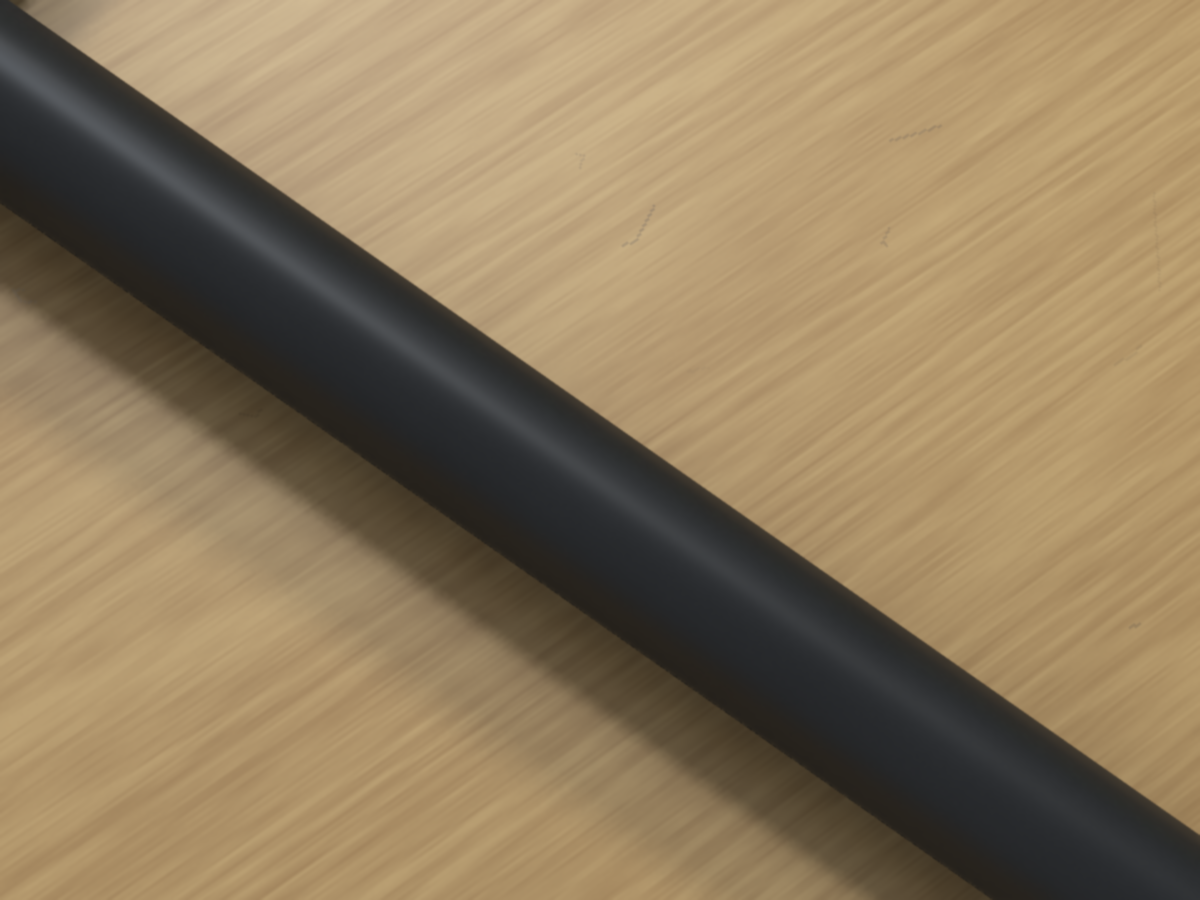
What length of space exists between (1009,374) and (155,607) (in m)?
0.14

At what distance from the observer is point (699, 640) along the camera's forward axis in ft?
1.70

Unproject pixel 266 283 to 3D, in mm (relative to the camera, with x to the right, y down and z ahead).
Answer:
(-47, -24, 517)

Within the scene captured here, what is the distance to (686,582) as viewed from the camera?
20.29 inches

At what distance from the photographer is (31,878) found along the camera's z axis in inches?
20.19

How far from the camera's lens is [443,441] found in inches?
20.33

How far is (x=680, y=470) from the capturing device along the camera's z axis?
0.55m

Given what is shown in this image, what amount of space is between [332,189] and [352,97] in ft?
0.05

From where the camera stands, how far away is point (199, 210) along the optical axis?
0.52 m

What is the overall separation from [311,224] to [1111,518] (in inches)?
5.14

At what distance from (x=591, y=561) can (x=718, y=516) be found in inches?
0.77

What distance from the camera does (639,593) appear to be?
20.34 inches

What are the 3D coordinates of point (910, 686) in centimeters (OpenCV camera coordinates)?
(4.4, 3.3, 51.6)

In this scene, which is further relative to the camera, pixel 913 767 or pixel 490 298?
pixel 490 298

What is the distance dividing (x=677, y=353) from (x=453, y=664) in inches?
2.35

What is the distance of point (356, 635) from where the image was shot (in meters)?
0.53

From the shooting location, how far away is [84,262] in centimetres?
53.0

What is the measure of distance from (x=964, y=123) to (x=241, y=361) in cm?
12.4

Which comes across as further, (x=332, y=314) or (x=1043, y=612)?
(x=1043, y=612)

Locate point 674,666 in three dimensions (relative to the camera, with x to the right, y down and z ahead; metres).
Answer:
(0.011, 0.031, 0.522)
